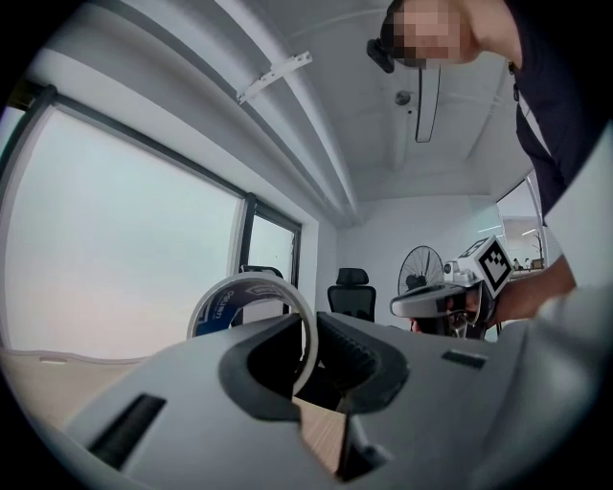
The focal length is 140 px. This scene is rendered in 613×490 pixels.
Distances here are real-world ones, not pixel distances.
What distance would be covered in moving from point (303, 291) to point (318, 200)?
3.748 ft

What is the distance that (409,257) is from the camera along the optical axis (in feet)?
3.905

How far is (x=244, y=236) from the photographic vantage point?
110.8 cm

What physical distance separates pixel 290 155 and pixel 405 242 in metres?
2.239

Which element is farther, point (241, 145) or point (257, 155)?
point (257, 155)

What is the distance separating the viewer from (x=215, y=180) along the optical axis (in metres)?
0.877

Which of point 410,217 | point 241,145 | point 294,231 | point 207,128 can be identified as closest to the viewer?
point 207,128

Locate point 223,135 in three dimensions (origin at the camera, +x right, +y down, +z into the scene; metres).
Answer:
(-0.454, -0.608, 0.621)

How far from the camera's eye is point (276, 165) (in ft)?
3.502

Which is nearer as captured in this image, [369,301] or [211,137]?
[211,137]

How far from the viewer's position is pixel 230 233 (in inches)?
42.20

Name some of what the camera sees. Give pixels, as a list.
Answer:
- roll (250,297)

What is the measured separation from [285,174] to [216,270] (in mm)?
969

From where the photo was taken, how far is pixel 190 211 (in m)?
0.770

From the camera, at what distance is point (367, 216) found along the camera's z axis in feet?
8.326

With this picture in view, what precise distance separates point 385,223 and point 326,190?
151.9cm

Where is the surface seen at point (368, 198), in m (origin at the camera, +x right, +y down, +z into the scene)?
(1.200, -0.891, 2.577)

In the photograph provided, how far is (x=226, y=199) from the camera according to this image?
1029mm
